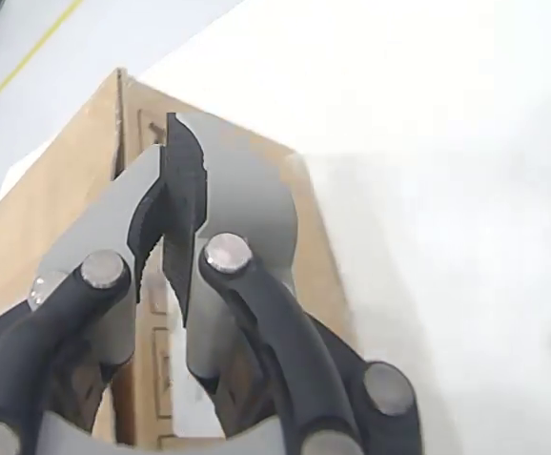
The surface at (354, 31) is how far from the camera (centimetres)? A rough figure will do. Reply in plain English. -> About 33 centimeters from the camera.
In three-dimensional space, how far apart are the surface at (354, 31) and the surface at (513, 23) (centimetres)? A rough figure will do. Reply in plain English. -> Approximately 10 centimeters.
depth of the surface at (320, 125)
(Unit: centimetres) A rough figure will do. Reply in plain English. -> Around 34 centimeters.
